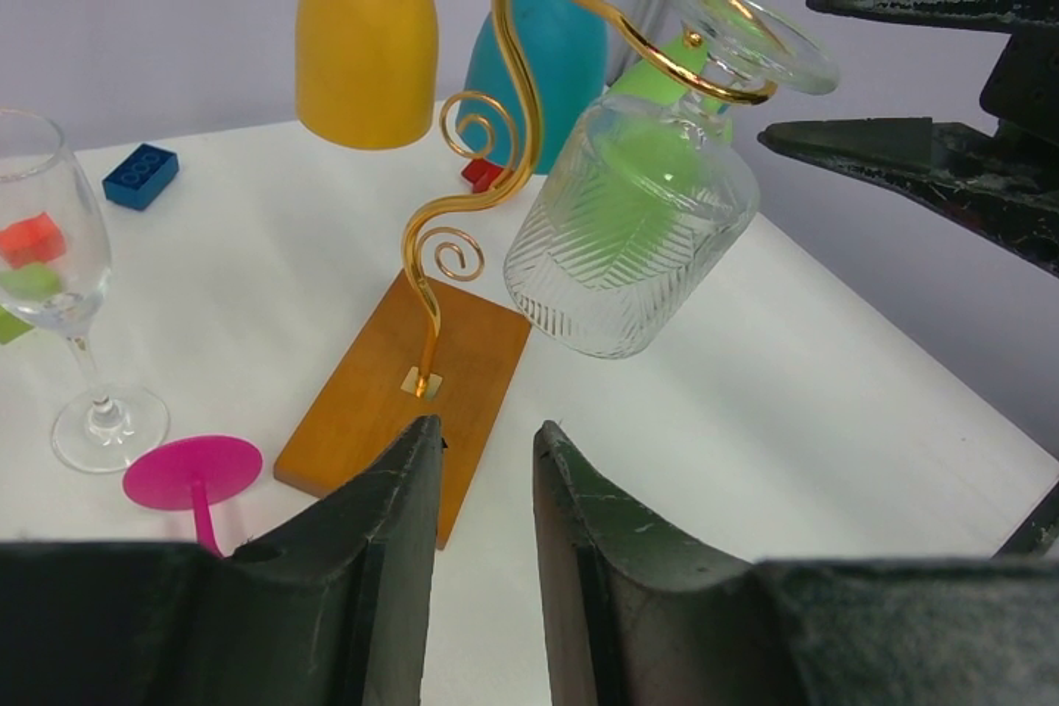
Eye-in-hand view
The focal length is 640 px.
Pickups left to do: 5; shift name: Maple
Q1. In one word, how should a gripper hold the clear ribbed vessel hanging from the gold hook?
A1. Gently

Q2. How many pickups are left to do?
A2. 5 pickups

Q3. please estimate depth for the blue brick at x=140, y=176
Report lengths in inches.
A3. The blue brick at x=140, y=176 is at a depth of 21.2 inches.

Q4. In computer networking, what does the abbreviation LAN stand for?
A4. Local area network

Q5. Length of the blue brick at x=140, y=176 (inches)?
A5. The longest side of the blue brick at x=140, y=176 is approximately 2.6 inches.

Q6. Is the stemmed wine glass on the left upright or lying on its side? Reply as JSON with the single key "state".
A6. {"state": "upright"}

Q7. For a two-finger grasp, how wide is the blue brick at x=140, y=176 (inches)?
A7. Measured across, the blue brick at x=140, y=176 comes to 1.6 inches.

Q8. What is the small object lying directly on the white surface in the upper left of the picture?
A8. It is a blue toy brick.

